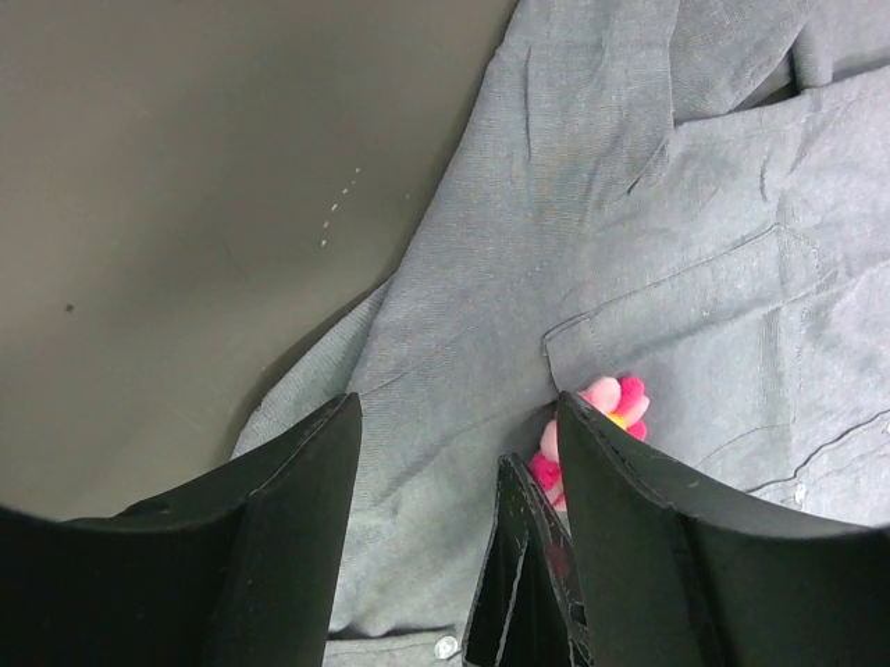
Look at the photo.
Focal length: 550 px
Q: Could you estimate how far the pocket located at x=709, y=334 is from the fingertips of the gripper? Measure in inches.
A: 6.2 inches away.
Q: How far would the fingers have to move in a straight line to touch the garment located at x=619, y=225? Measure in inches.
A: My estimate: 3.8 inches.
